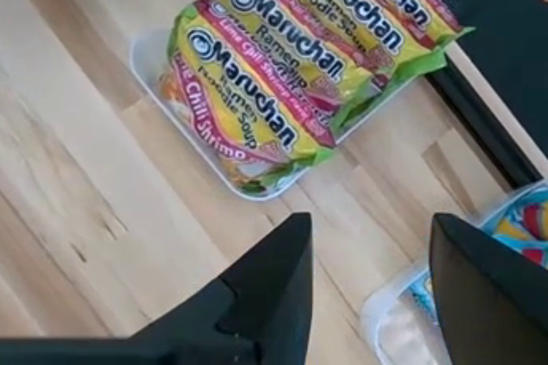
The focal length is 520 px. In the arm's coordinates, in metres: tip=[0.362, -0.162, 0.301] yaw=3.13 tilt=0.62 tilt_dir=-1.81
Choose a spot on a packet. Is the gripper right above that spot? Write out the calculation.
Packet: pixel (316, 59)
Spot straight below the gripper: (277, 264)
Offset right in the picture ≈ 0.015 m
Offset up in the picture ≈ 0.130 m
Picture right, in the arm's axes = (cos(yaw), sin(yaw)) = (cos(3.13), sin(3.13)) = (-1.000, 0.012)
Picture up, in the arm's axes = (-sin(yaw), cos(yaw)) = (-0.012, -1.000)
Move = offset right × picture right + offset up × picture up = 0.015 × (-1.000, 0.012) + 0.130 × (-0.012, -1.000) = (-0.017, -0.130) m
New position = tip + move = (0.362, -0.162) + (-0.017, -0.130) = (0.345, -0.292) m
Length of the move = √((-0.017)² + (-0.130)²) = 0.131 m
Lined up (within 0.02 m)? 0.131 ≥ 0.02, so no
